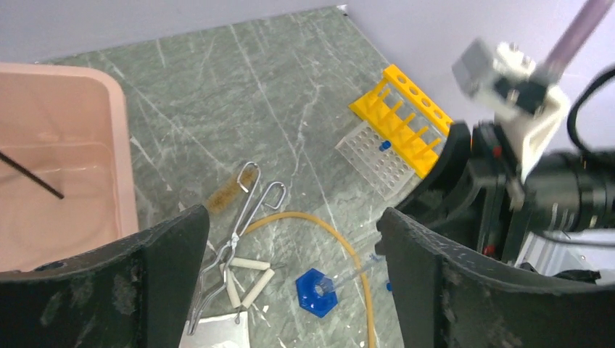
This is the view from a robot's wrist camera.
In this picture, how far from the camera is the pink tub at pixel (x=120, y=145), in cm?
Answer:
26.6 cm
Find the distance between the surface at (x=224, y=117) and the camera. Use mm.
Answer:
501 mm
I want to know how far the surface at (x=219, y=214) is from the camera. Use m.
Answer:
0.424 m
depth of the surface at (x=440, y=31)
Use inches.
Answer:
28.0 in
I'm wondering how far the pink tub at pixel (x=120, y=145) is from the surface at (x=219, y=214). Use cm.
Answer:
18.1 cm
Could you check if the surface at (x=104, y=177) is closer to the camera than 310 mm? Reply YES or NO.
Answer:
NO
